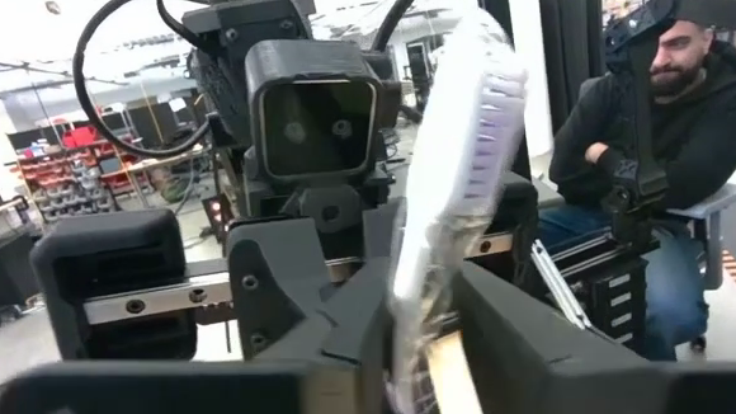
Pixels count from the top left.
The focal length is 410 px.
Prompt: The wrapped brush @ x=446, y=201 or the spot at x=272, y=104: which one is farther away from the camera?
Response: the spot at x=272, y=104

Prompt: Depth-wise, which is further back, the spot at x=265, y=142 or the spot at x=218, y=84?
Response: the spot at x=218, y=84

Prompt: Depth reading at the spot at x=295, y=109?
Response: 15.2 centimetres

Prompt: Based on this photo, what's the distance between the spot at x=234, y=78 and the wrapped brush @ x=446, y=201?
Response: 16.0 centimetres

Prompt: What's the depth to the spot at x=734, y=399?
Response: 3.5 centimetres

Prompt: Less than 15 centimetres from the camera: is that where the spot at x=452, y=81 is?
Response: yes

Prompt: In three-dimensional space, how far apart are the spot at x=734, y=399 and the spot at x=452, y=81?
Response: 5.7 centimetres

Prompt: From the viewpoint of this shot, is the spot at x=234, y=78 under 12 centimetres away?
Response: no

